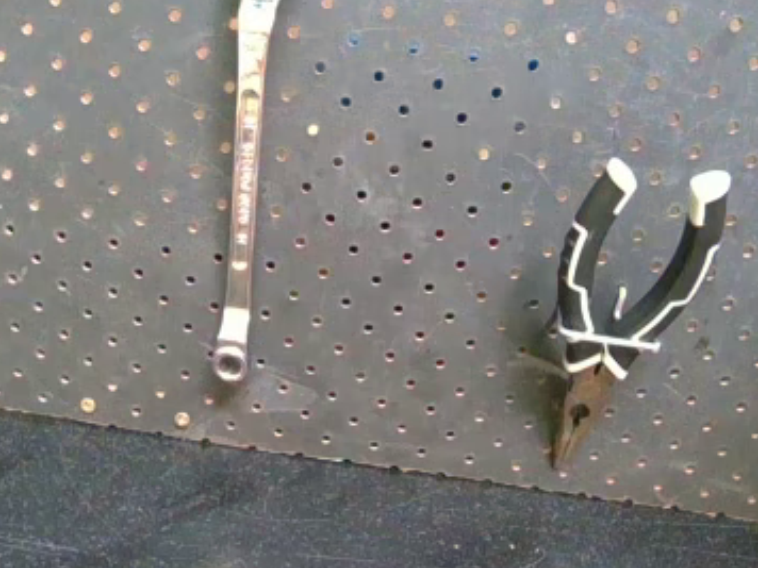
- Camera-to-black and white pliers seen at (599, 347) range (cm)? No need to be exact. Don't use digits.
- thirty-one centimetres
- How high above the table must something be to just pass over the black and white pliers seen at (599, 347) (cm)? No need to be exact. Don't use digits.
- eighteen centimetres
